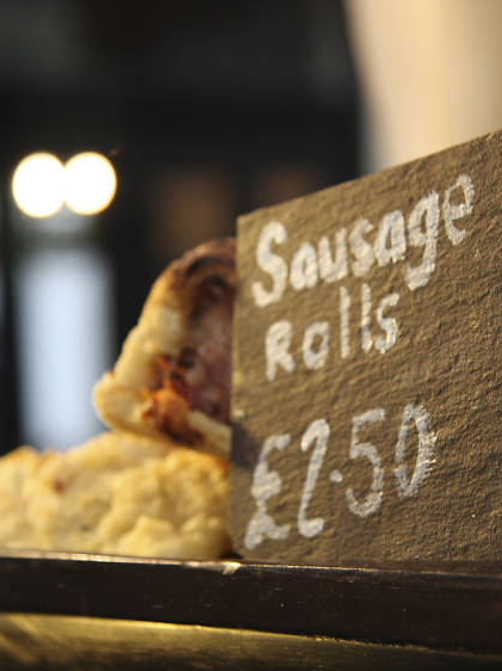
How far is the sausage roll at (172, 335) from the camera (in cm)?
57.7
